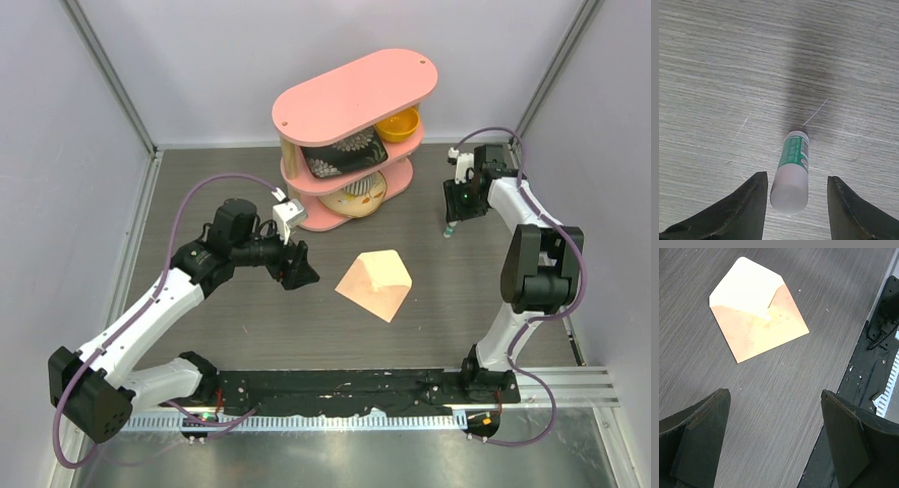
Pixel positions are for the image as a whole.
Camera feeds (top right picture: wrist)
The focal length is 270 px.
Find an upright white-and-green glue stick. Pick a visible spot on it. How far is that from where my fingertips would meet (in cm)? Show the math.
Where the fingertips would meet: pixel (795, 181), depth ≈ 14.9 cm
Upright white-and-green glue stick: pixel (792, 170), depth ≈ 14.7 cm
Ahead = object depth - fingertip depth = 14.7 - 14.9 = -0.2 cm
Right of the fingertips ≈ -0.2 cm
Down from the fingertips ≈ -0.6 cm
Total distance = sqrt(ahead^2 + right^2 + down^2) = sqrt((-0.2)^2 + (-0.2)^2 + (-0.6)^2) = 0.7 cm
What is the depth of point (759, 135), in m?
0.212
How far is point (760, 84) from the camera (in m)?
0.197
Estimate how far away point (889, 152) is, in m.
0.214
